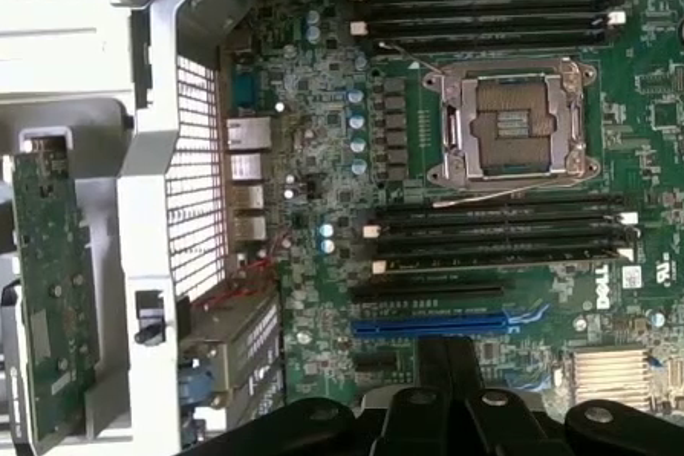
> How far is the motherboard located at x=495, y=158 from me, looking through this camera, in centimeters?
35 cm
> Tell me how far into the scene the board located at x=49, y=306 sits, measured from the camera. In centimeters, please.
32 cm
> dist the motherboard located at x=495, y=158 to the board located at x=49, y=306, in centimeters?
25 cm
